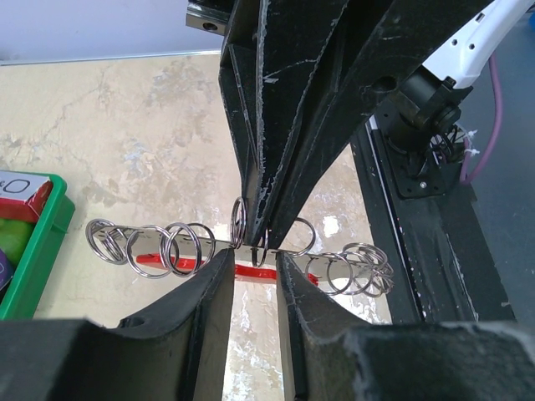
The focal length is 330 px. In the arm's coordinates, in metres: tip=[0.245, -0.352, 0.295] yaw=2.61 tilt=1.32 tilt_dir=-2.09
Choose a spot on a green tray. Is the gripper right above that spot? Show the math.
Green tray: at (32, 271)
Spot straight below the gripper: (270, 329)
Offset right in the picture ~ -0.283 m
Offset up in the picture ~ 0.057 m
Picture right, in the arm's axes = (cos(yaw), sin(yaw)) = (cos(2.61), sin(2.61)) = (-0.862, 0.507)
Picture up, in the arm's axes = (-sin(yaw), cos(yaw)) = (-0.507, -0.862)
Move = offset right * picture right + offset up * picture up = -0.283 * (-0.862, 0.507) + 0.057 * (-0.507, -0.862) = (0.215, -0.193) m
Target = tip + move = (0.245, -0.352) + (0.215, -0.193) = (0.460, -0.545) m
Distance to move = sqrt(0.215**2 + (-0.193)**2) = 0.289 m
Lined up (within 0.02 m)? 0.289 >= 0.02, so no
